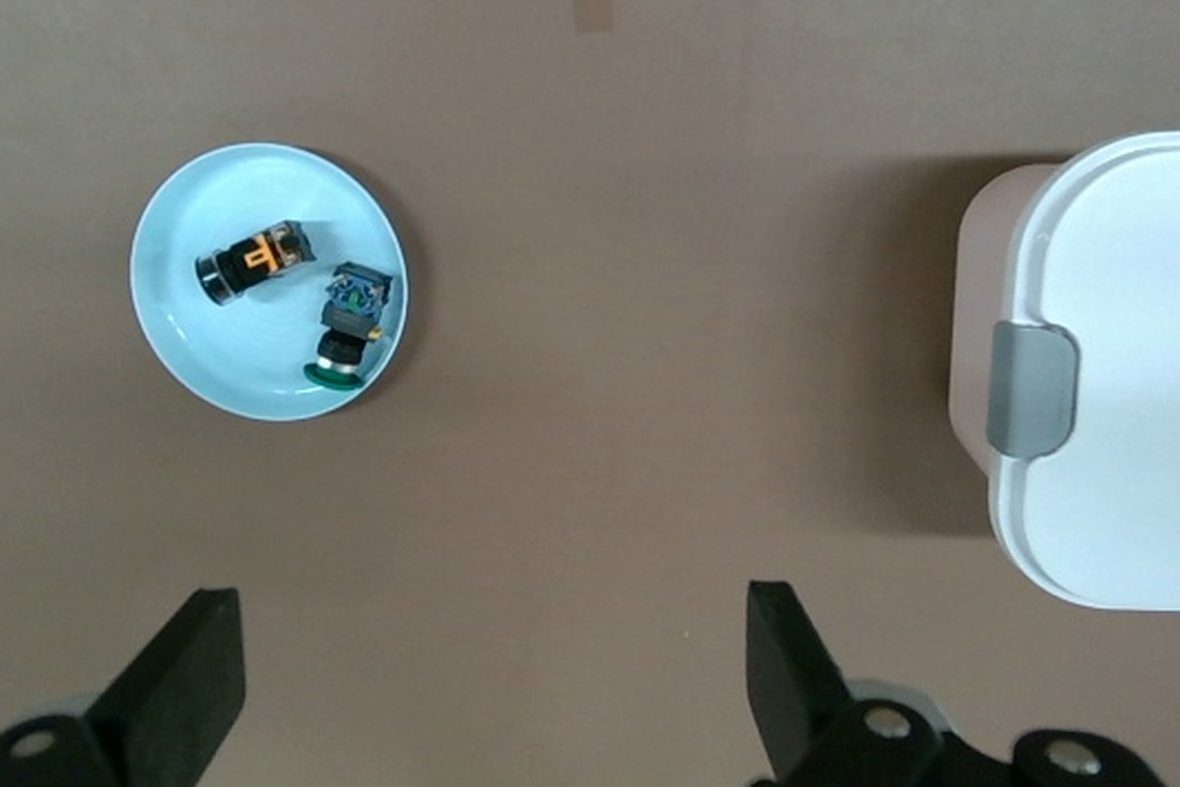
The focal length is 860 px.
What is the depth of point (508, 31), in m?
0.534
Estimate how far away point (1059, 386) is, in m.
0.397
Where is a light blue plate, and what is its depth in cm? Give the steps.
Pixel: (241, 351)
Endpoints: (131, 282), (406, 282)
Apparent span = 406 − 131 = 275 px
Real span ≈ 18.4 cm
Distance = focal length × real span ÷ apparent span = 860 × 18.4 ÷ 275 = 57.5 cm
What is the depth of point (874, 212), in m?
0.541
